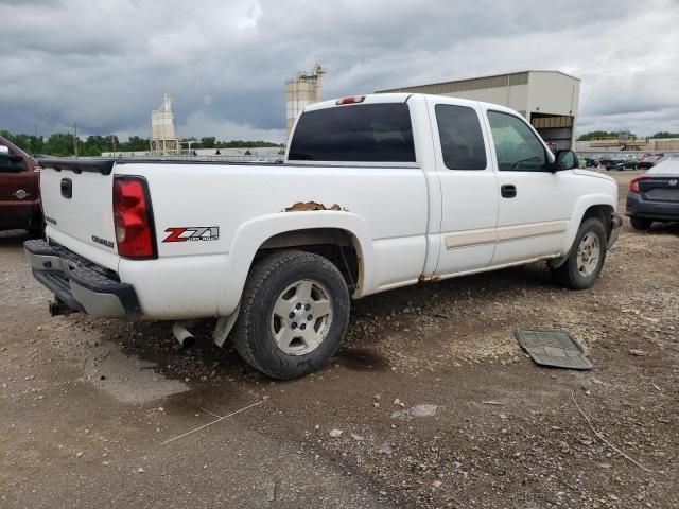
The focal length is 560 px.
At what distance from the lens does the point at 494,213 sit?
192 inches

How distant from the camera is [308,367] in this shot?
3.78 meters

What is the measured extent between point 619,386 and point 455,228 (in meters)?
1.65

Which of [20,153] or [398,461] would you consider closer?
[398,461]

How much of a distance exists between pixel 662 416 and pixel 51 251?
4.16m

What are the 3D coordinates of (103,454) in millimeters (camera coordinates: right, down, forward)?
(-1237, 1048, 2912)

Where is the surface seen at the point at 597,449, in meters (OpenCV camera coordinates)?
(1.39, 1.04, 2.98)

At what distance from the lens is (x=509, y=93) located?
3550 centimetres

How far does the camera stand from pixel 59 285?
3.71 meters

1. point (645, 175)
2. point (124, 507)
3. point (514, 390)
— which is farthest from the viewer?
point (645, 175)

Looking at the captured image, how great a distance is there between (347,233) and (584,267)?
3.64 meters

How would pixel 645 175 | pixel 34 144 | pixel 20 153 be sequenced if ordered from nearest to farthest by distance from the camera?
pixel 20 153
pixel 645 175
pixel 34 144

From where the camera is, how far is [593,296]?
20.0 feet

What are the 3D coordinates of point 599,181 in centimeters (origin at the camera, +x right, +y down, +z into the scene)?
(292, -82, 624)

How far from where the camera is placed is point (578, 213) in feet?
19.2

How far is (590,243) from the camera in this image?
6254 mm

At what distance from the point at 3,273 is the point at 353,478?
593 centimetres

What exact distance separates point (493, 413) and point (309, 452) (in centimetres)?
118

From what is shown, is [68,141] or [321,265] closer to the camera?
[321,265]

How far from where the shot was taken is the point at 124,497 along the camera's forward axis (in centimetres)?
255

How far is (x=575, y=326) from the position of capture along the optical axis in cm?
509

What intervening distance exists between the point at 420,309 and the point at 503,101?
3407 cm

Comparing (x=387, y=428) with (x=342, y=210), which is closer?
(x=387, y=428)
